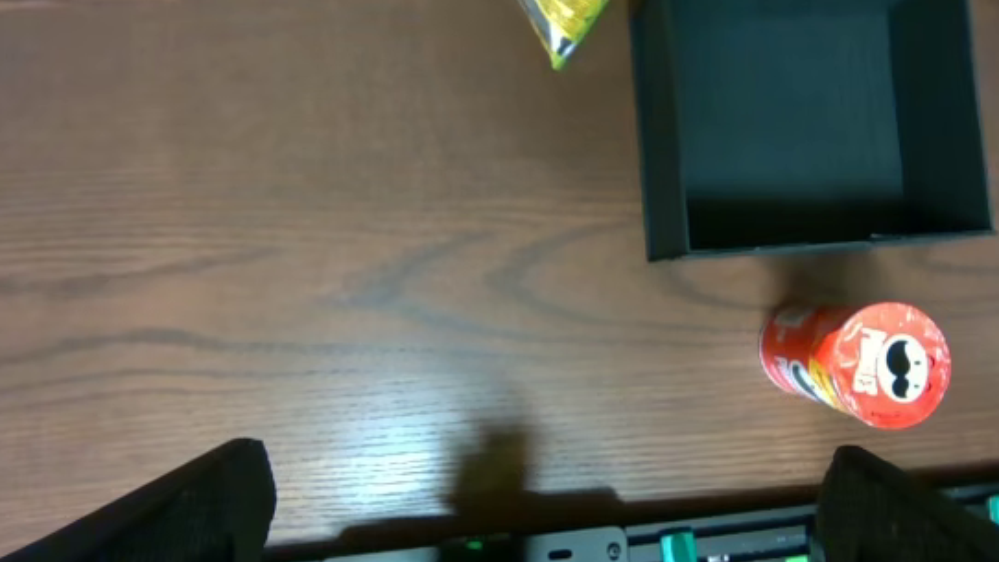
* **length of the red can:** 11.0cm
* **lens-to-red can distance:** 33.4cm
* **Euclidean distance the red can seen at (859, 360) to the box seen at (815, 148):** 17.4cm
